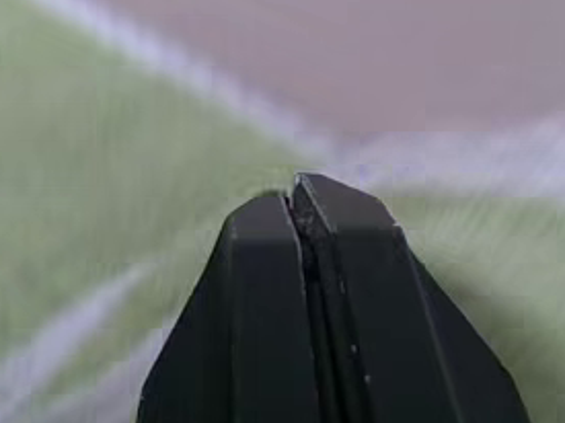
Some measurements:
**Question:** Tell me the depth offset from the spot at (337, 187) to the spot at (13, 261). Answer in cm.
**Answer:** How much farther the spot at (13, 261) is than the spot at (337, 187) from the camera: 6.3 centimeters.

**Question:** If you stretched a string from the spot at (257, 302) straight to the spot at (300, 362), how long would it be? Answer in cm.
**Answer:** A string stretched from the spot at (257, 302) to the spot at (300, 362) would measure 0.7 centimeters.

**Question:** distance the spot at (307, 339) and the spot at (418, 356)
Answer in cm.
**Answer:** The distance from the spot at (307, 339) to the spot at (418, 356) is 0.9 centimeters.

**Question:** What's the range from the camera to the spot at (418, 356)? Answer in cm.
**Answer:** Looking through the camera, the spot at (418, 356) is about 6.5 centimeters away.

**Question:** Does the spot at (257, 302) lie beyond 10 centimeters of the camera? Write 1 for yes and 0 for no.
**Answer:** 0

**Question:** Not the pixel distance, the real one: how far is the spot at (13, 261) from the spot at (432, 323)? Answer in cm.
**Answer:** The spot at (432, 323) lies at a distance from the spot at (13, 261) of about 10.6 centimeters.

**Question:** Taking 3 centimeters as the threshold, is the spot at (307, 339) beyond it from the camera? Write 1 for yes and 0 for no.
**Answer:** 1

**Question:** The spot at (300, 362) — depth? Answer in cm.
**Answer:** The camera's distance to the spot at (300, 362) comes out to 6.5 centimeters.

